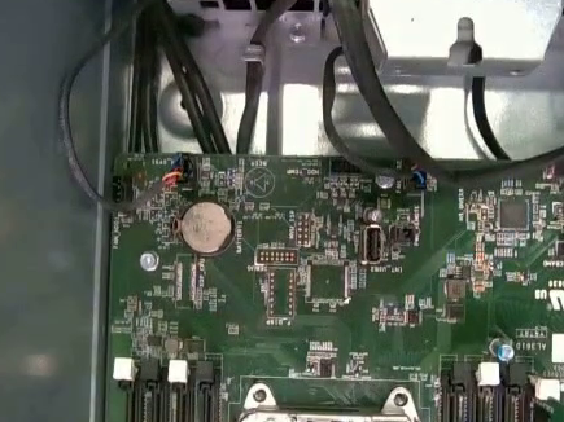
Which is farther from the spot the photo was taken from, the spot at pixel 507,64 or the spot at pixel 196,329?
Between the spot at pixel 507,64 and the spot at pixel 196,329, the object deeper in the scene is the spot at pixel 196,329.
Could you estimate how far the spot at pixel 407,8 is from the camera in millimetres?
The distance between the lens and the spot at pixel 407,8 is 129 millimetres.
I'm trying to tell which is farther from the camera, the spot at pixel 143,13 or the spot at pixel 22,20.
Comparing the spot at pixel 143,13 with the spot at pixel 22,20, the object at greater depth is the spot at pixel 143,13.
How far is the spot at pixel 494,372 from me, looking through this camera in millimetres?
The scene depth at the spot at pixel 494,372 is 181 millimetres.
